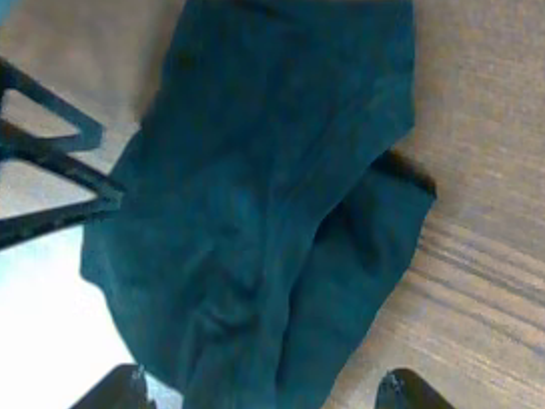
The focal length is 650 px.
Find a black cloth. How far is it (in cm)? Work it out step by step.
Location: (247, 261)
Edges: (182, 394), (355, 3)
Size in the image = √((355 - 182)² + (394 - 3)²) = 428 px
True size ≈ 21.6 cm
Distance = focal length · true size / size in the image = 650 · 21.6 / 428 = 32.8 cm
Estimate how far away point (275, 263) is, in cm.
30.6
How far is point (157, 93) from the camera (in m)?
0.369
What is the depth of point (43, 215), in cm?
30.2
